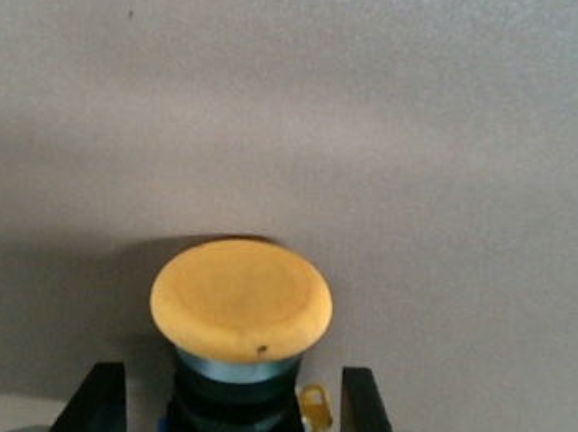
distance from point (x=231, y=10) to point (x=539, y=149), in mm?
82 mm
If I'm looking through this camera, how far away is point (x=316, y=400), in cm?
16 cm
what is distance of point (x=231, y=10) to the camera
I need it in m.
0.13 m
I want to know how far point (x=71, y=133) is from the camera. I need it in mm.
134 mm
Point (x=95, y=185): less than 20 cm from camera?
yep
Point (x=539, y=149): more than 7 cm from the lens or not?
yep
